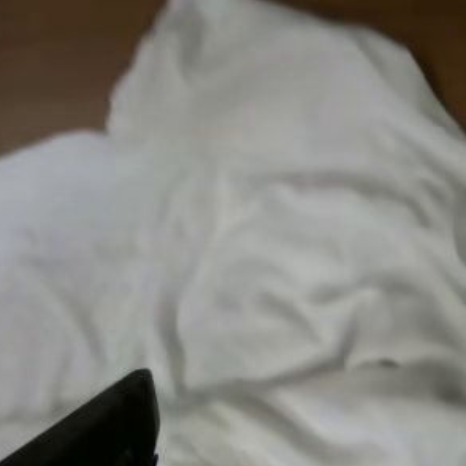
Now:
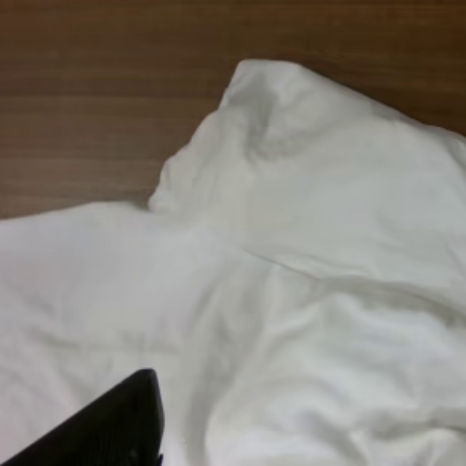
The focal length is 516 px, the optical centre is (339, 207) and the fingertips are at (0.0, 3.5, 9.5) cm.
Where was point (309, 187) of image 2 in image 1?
[244, 95]
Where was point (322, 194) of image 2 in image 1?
[255, 99]
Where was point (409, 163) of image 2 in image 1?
[327, 63]
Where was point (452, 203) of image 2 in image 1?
[368, 94]
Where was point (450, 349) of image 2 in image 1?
[374, 220]
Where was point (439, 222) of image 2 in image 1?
[358, 111]
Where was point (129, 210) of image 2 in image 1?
[89, 137]
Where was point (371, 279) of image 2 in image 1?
[304, 169]
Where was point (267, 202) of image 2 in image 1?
[208, 113]
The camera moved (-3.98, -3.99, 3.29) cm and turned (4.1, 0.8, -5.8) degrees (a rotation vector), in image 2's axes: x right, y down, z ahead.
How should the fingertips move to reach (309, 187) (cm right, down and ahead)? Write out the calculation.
Match in image 1: (244, 95)
Lens distortion: small
With the camera's turn undone = (244, 95) rotated by (-4.1, -0.8, 5.8) degrees = (248, 124)
Disparity in y = 124 - 187 = -63 px
Pixels from centre = 124 - 207 = -83 px
Depth = (focal length * move down - pixels from centre * move ahead) / disparity = (516 * (-3.99) - (-83) * 3.29) / (-63) = (-2058.84 - (-273.07)) / (-63) = -1785.77 / (-63) = 28.3 cm
Right of the camera = (x - centre x) * depth / focal length = (309 - 339) * 28.3 / 516 = -1.6 cm
Down from the camera = (y - centre y) * depth / focal length = (187 - 207) * 28.3 / 516 = -1.1 cm
Offset = (right, down, depth) - fingertips = (-1.6, -1.1, 28.3) - (0.0, 3.5, 9.5) = (-1.6, -4.6, 18.8) cm
Is that point where the fingertips would close? no
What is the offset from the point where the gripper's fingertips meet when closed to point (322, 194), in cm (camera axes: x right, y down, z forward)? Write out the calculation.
Match in image 1: (255, 99)
Lens distortion: small
With the camera's turn undone = (255, 99) rotated by (-4.1, -0.8, 5.8) degrees = (258, 129)
Disparity in y = 129 - 194 = -65 px
Pixels from centre = 129 - 207 = -78 px
Depth = (focal length * move down - pixels from centre * move ahead) / disparity = (516 * (-3.99) - (-78) * 3.29) / (-65) = (-2058.84 - (-256.62)) / (-65) = -1802.22 / (-65) = 27.7 cm
Right of the camera = (x - centre x) * depth / focal length = (322 - 339) * 27.7 / 516 = -0.9 cm
Down from the camera = (y - centre y) * depth / focal length = (194 - 207) * 27.7 / 516 = -0.7 cm
Offset = (right, down, depth) - fingertips = (-0.9, -0.7, 27.7) - (0.0, 3.5, 9.5) = (-0.9, -4.2, 18.2) cm
Is that point where the fingertips would close? no
